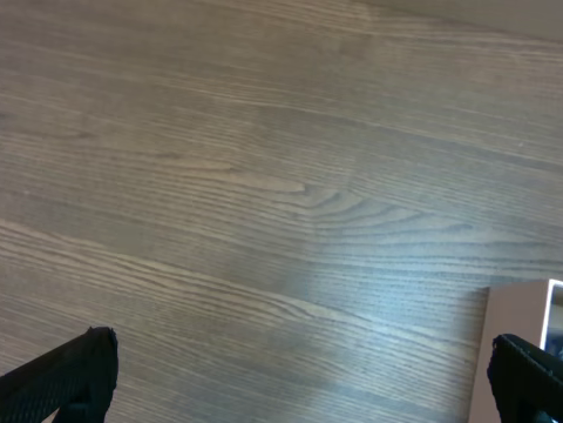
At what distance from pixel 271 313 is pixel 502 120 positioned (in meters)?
0.34

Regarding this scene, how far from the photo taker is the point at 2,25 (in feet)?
1.67

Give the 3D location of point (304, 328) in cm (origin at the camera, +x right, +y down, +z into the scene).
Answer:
(2.4, 11.9, 38.6)

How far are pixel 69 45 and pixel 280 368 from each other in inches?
18.32

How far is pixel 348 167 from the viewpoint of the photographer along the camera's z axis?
0.43 metres

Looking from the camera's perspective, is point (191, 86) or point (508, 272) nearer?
point (508, 272)

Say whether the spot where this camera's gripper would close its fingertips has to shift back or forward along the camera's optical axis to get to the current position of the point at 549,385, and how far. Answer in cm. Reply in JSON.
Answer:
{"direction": "back", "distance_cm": 2.5}

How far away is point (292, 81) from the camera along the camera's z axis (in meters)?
0.46

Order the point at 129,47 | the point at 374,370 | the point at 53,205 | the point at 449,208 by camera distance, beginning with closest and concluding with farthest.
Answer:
1. the point at 374,370
2. the point at 449,208
3. the point at 53,205
4. the point at 129,47

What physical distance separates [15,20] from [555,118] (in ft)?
2.23

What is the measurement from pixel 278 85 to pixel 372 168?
5.97 inches

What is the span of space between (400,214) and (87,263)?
34.1 centimetres

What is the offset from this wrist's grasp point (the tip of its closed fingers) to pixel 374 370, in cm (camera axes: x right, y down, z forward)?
(8.7, 12.3, 27.6)

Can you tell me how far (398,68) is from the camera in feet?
1.49

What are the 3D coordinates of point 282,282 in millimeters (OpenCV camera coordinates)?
(1, 74, 399)

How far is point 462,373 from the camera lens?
0.36 meters

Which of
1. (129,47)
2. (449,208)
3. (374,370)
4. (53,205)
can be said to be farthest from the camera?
(129,47)

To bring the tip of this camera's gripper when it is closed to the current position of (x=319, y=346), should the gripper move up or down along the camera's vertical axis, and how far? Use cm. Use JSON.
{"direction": "down", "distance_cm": 10.1}

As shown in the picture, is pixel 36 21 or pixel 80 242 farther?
pixel 36 21

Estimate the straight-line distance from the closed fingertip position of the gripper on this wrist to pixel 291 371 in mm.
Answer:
308

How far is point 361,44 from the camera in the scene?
465mm

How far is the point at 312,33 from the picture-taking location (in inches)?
18.66

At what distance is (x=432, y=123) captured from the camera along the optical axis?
43.2cm

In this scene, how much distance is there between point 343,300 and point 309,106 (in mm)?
225

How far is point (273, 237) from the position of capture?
0.41 m

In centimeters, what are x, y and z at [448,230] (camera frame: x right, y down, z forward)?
(18.1, 2.1, 40.0)
